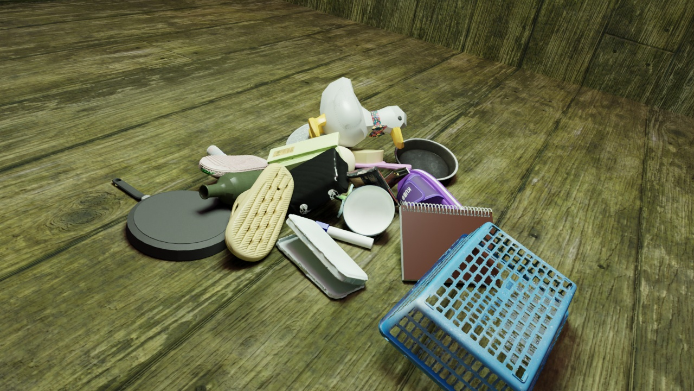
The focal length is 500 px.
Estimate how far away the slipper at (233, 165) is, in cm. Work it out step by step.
Edges: (198, 166), (268, 164)
Actual size across the view ≈ 17.1 cm
Size in pixels = √((268 − 198)² + (166 − 164)²) = 70 px
Depth = focal length × actual size / size in pixels = 500 × 17.1 / 70 = 122.1 cm
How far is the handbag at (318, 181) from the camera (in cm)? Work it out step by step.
Edges: (335, 148), (288, 213)
Actual size across the view ≈ 18.7 cm
Size in pixels = √((335 − 288)² + (213 − 148)²) = 80 px
Depth = focal length × actual size / size in pixels = 500 × 18.7 / 80 = 116.9 cm
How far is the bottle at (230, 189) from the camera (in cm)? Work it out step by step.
Edges: (202, 198), (263, 169)
Actual size across the view ≈ 15.1 cm
Size in pixels = √((263 − 202)² + (198 − 169)²) = 68 px
Depth = focal length × actual size / size in pixels = 500 × 15.1 / 68 = 111.0 cm
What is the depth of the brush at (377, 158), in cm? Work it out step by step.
Edges: (355, 162), (411, 165)
Actual size across the view ≈ 15.0 cm
Size in pixels = √((411 − 355)² + (165 − 162)²) = 56 px
Depth = focal length × actual size / size in pixels = 500 × 15.0 / 56 = 133.9 cm
